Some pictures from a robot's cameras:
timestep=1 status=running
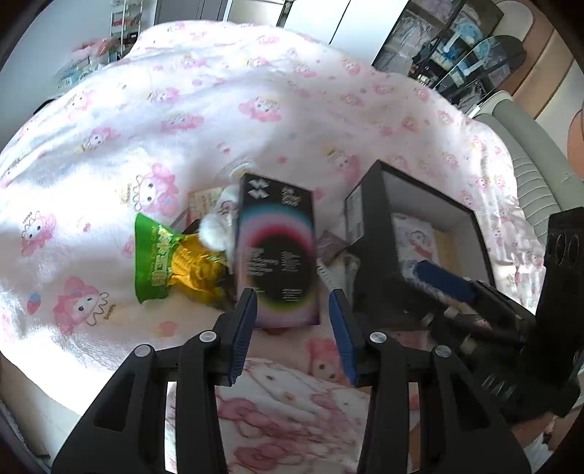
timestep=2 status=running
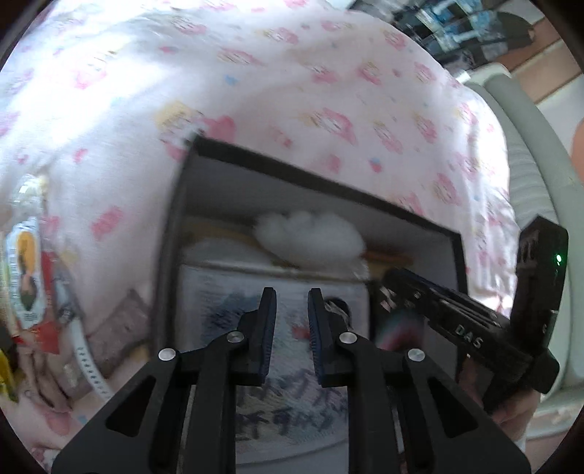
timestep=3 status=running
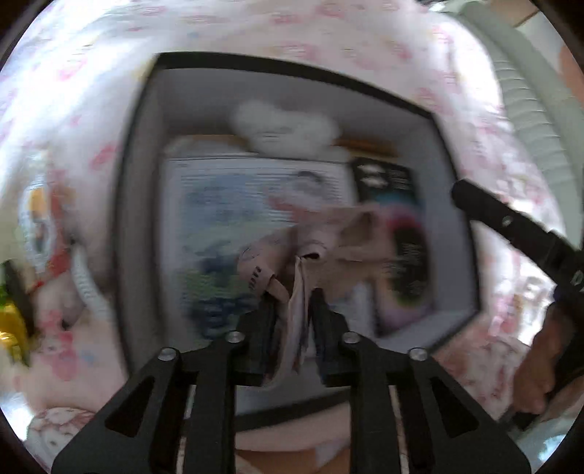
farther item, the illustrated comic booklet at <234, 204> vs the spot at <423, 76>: The spot at <423, 76>.
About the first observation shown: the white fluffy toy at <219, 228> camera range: 0.240 metres.
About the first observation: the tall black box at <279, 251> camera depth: 0.258 metres.
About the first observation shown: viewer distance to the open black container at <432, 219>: 0.415 metres.
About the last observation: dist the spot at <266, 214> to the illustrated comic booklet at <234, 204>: 0.027 metres.
